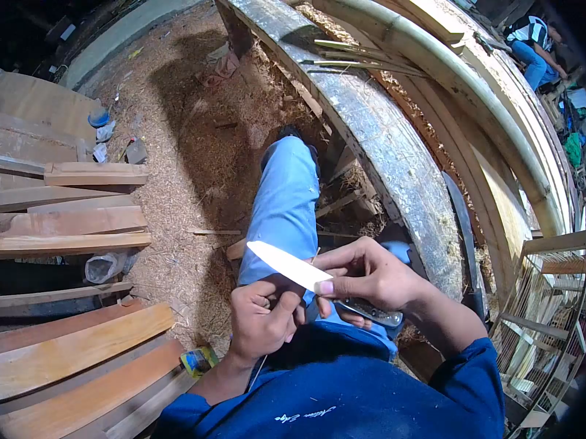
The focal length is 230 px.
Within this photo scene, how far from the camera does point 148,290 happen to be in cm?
85.5

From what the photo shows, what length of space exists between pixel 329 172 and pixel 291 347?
26.14 inches

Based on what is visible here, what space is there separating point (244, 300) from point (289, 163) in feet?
0.911

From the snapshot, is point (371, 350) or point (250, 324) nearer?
point (250, 324)

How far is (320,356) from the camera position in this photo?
35.9cm

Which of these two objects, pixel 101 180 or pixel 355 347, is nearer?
pixel 355 347

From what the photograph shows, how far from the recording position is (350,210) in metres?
0.837

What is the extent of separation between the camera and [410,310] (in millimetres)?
231

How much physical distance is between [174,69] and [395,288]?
1705 mm

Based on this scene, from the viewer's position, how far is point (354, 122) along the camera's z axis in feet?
1.237

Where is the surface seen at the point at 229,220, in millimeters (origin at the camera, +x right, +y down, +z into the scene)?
(-260, 3, 905)

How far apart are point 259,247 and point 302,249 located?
0.704ft

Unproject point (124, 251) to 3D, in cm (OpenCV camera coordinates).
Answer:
(-75.0, 14.2, 79.4)

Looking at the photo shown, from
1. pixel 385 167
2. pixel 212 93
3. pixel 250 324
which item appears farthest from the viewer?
pixel 212 93

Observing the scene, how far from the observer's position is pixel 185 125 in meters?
1.015

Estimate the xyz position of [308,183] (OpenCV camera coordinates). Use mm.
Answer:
(31, -69, 433)

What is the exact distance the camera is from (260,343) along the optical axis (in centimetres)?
21.6

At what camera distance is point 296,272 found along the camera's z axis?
0.224 metres

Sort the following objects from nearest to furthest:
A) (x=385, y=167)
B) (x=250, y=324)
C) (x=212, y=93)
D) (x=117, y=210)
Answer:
(x=250, y=324), (x=385, y=167), (x=117, y=210), (x=212, y=93)

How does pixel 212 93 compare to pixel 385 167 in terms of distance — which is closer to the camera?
pixel 385 167

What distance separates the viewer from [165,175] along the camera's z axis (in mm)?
951

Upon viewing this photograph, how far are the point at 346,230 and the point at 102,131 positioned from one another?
1.648 m

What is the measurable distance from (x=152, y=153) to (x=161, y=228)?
16.56 inches
